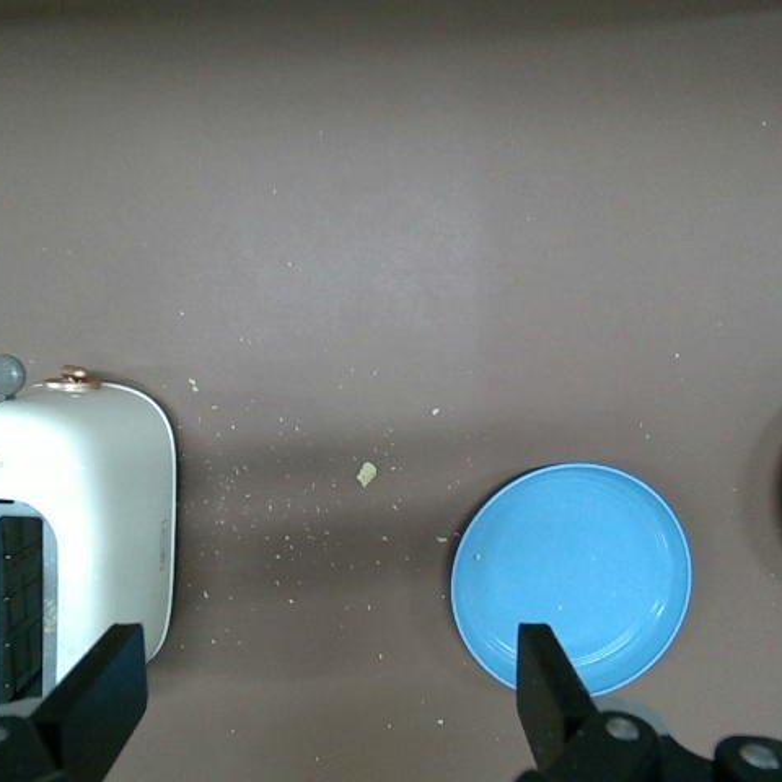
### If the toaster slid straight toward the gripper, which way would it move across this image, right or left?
Right.

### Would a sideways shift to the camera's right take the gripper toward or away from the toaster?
Away from.

